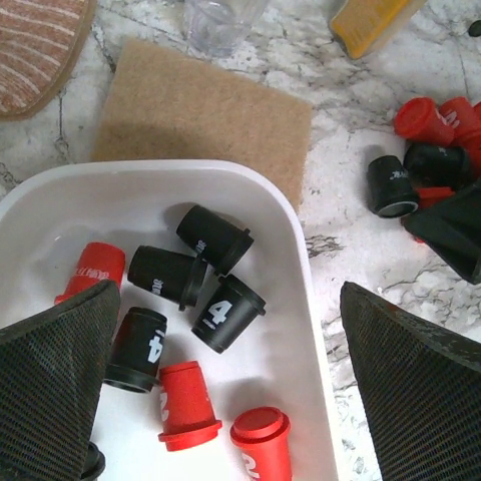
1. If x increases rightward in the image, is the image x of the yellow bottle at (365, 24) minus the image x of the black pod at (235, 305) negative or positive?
positive
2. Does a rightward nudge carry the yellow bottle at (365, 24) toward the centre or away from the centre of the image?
away from the centre
